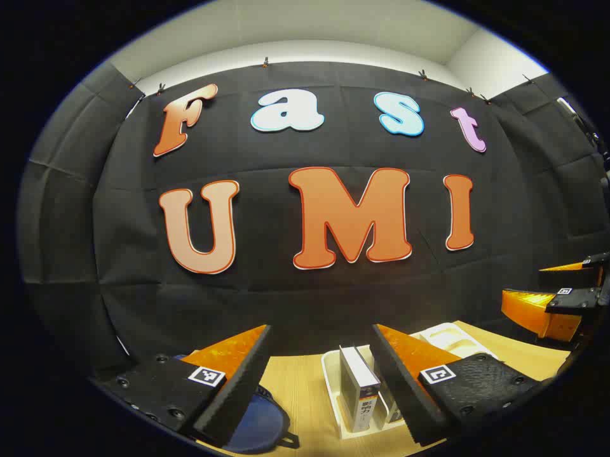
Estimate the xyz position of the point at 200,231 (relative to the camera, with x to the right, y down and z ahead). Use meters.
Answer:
(-0.343, 0.009, 0.603)

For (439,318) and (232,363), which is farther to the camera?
(439,318)

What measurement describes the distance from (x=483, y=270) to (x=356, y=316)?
0.594 meters

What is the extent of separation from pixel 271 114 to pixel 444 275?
0.899 meters

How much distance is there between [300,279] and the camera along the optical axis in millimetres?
604

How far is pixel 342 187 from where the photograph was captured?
58.9 centimetres

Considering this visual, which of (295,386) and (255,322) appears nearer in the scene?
(295,386)

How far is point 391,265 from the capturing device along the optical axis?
60.3 centimetres

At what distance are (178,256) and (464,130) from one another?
1.295 metres

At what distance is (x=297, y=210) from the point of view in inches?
23.52

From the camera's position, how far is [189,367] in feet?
0.204

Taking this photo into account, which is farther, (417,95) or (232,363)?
(417,95)

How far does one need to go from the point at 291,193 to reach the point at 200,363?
0.560 meters

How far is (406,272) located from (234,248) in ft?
1.843

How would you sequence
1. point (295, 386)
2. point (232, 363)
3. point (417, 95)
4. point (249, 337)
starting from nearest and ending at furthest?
point (232, 363) < point (249, 337) < point (295, 386) < point (417, 95)

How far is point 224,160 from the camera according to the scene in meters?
0.599

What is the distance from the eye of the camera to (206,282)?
24.06 inches

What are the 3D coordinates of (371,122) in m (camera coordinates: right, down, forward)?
(0.225, -0.426, 0.593)

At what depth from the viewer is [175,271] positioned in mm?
613

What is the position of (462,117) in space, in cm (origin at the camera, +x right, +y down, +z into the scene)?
(72.4, -60.7, 58.9)

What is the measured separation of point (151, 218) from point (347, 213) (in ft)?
2.321

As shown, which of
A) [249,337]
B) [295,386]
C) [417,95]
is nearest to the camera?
[249,337]

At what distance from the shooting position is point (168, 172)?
60.4 centimetres
